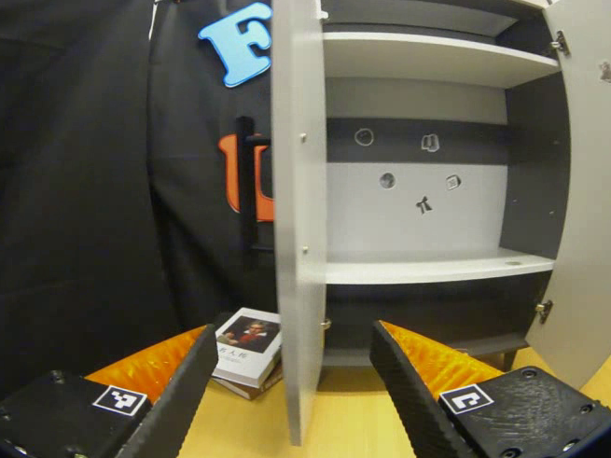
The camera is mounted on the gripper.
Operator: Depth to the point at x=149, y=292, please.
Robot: About 85.7 cm
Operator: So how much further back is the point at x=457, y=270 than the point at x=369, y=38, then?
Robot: About 14.4 cm
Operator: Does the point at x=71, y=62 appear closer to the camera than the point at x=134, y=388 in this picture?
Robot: No
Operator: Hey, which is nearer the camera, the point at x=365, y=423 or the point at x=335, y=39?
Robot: The point at x=335, y=39
